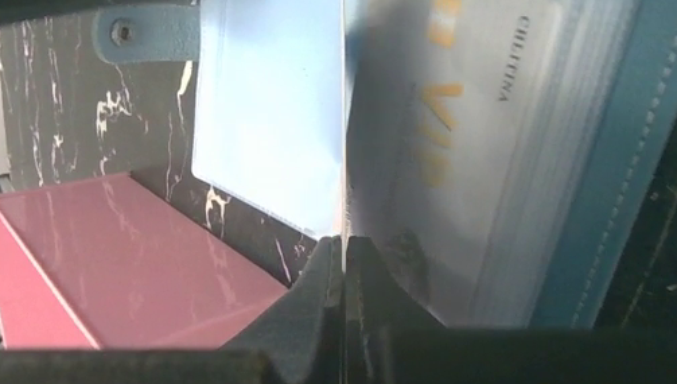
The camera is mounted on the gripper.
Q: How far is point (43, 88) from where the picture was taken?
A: It's roughly 43.9cm from the lens.
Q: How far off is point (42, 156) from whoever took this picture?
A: Approximately 48.1cm.
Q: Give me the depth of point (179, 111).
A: It's 27.1cm away.
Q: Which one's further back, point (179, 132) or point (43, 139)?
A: Point (43, 139), it's more distant.
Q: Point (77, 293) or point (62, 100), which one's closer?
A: Point (77, 293) is closest.
